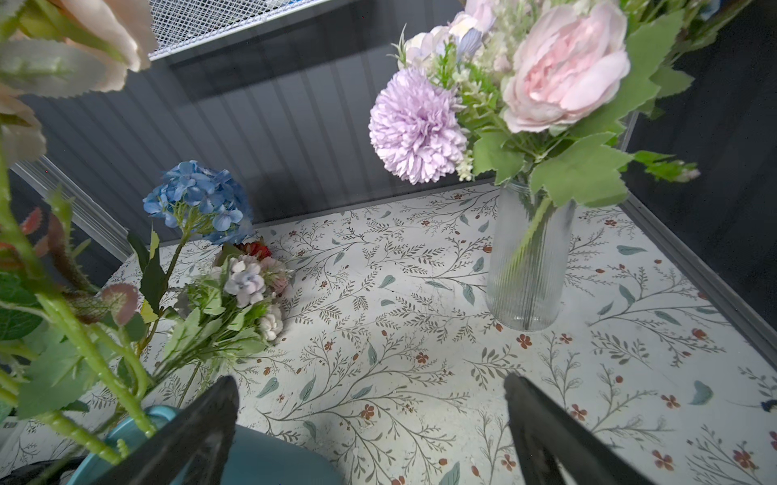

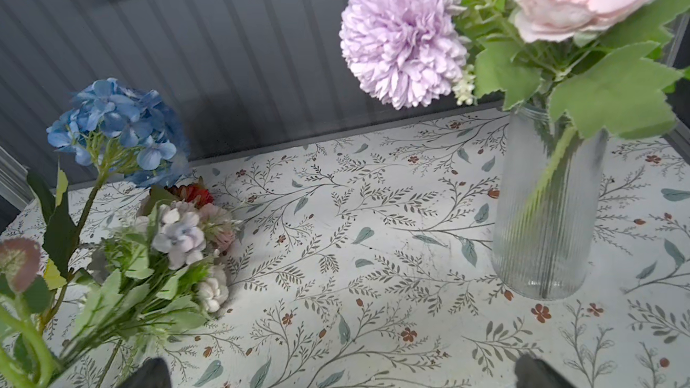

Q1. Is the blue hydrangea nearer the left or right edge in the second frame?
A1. left

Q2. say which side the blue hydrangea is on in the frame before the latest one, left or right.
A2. left

